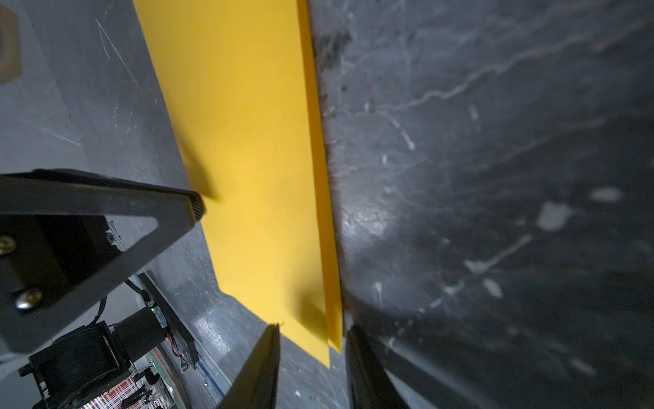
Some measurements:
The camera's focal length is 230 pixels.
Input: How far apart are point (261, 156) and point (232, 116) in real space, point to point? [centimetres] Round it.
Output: 2 cm.
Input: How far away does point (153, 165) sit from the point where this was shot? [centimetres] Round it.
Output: 19 cm.
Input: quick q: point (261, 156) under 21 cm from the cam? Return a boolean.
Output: True
